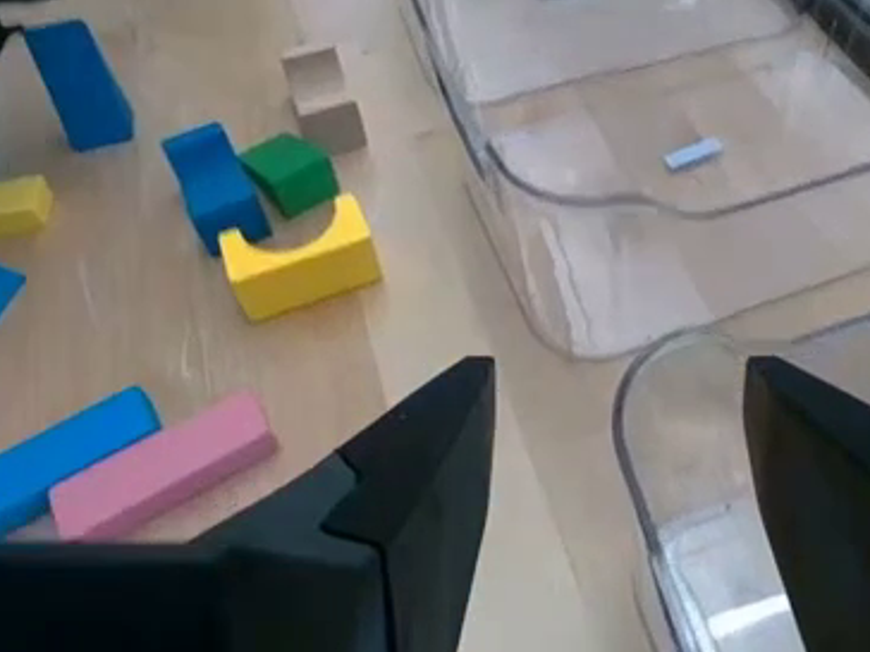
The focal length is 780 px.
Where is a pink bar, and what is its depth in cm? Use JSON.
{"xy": [161, 464], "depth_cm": 27.9}
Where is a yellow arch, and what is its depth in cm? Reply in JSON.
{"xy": [309, 259], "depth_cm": 32.3}
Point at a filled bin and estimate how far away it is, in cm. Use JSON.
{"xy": [856, 357], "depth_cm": 31.7}
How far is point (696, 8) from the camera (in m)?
0.481
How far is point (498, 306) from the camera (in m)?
0.338
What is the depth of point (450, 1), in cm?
49.5
